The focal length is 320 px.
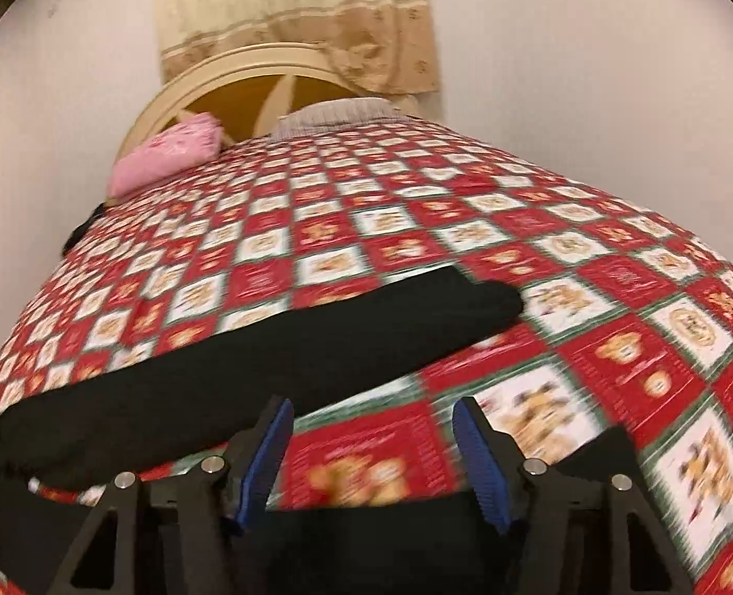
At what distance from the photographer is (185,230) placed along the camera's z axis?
0.609 meters

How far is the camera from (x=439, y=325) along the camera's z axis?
240 mm

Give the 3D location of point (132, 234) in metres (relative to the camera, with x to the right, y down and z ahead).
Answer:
(-0.660, -0.189, 0.713)

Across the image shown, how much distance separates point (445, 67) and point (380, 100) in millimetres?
536

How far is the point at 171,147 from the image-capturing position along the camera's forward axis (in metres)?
1.126

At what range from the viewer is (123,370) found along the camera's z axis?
11.22 inches

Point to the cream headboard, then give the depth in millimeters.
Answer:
(243, 71), 1261 millimeters

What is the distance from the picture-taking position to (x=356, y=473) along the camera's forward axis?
0.154m

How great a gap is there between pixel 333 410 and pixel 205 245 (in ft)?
1.496

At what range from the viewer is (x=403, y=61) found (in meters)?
1.359

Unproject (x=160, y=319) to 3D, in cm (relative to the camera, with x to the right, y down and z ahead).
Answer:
(-27.8, 2.5, 36.8)

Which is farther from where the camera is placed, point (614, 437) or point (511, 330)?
point (511, 330)

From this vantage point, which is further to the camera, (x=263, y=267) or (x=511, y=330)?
(x=263, y=267)

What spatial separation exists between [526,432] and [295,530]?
0.132m

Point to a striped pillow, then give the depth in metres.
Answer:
[336,114], 1.259 metres

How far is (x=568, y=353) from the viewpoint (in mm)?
186

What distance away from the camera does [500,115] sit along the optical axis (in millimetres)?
1646

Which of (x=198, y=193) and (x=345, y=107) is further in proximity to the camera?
(x=345, y=107)

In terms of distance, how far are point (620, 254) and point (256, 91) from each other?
170.7cm
